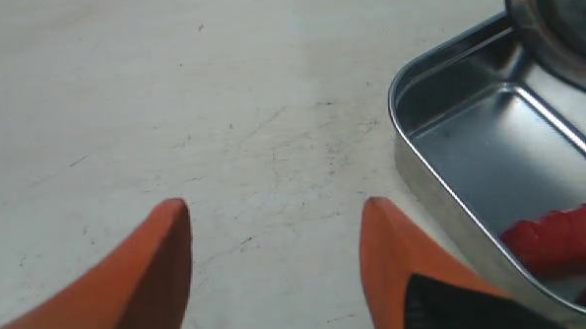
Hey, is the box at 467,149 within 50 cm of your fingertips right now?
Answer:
Yes
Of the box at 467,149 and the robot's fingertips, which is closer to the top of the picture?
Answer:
The box at 467,149
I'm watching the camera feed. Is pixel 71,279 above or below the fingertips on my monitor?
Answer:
Below
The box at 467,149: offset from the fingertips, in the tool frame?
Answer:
12.2 cm to the right / 5.9 cm down / 17.4 cm forward
